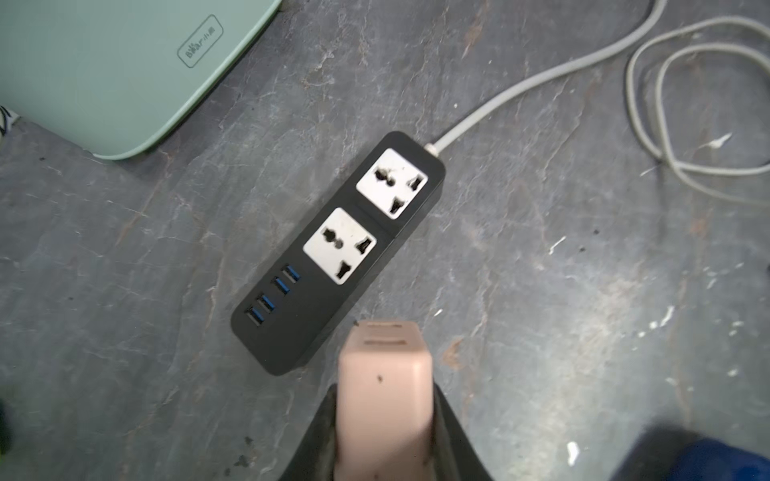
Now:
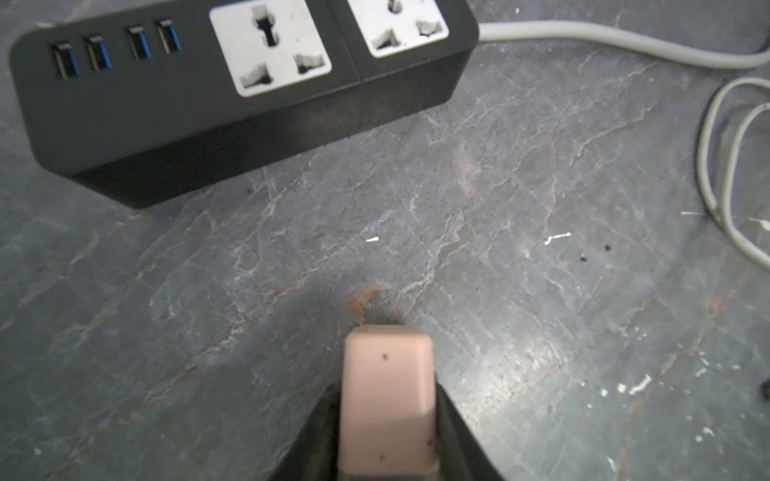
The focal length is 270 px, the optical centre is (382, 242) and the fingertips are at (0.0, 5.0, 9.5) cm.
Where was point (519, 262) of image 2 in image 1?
[538, 275]
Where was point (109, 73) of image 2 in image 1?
[276, 311]
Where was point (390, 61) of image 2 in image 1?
[404, 216]
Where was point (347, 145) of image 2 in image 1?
[395, 262]
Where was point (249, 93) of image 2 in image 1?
[343, 280]
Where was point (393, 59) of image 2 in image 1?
[404, 213]
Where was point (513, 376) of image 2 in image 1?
[570, 354]
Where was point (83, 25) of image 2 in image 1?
[252, 292]
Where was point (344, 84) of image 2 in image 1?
[386, 245]
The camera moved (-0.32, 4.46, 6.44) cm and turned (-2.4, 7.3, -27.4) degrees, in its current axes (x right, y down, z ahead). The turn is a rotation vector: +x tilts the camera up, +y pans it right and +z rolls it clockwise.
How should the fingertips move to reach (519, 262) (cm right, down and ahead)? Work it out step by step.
Same point in image 1: (538, 275)
Lens distortion: small
Without the rotation = (538, 275) rotated by (2.4, -7.3, 27.4) degrees = (468, 318)
Parallax in y = 318 - 262 = 56 px
Pixels from centre = 318 - 242 = 76 px
Depth = (focal length × move down - pixels from centre × move ahead) / parallax = (270 × 4.46 - 76 × 6.44) / 56 = (1204.2 - 489.44) / 56 = 714.76 / 56 = 12.8 cm
Right of the camera = (x - centre x) × depth / focal length = (519 - 382) × 12.8 / 270 = 6.5 cm
Down from the camera = (y - centre y) × depth / focal length = (262 - 242) × 12.8 / 270 = 0.9 cm
From the fingertips = (right, down, depth) - fingertips = (6.5, 0.9, 12.8) - (0.0, 5.0, 9.5) = (6.5, -4.1, 3.3) cm
If I closed now, would that point be between the fingertips? no
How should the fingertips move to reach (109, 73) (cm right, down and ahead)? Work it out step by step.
Same point in image 1: (276, 311)
Lens distortion: small, but non-square pixels can throw off triangulation
Estimated depth ≈ 8.7 cm
Right of the camera ≈ -8.8 cm
Down from the camera ≈ -5.1 cm
From the fingertips = (right, down, depth) - fingertips = (-8.8, -5.1, 8.7) - (0.0, 5.0, 9.5) = (-8.8, -10.1, -0.8) cm
If I closed now, would that point be between the fingertips? no
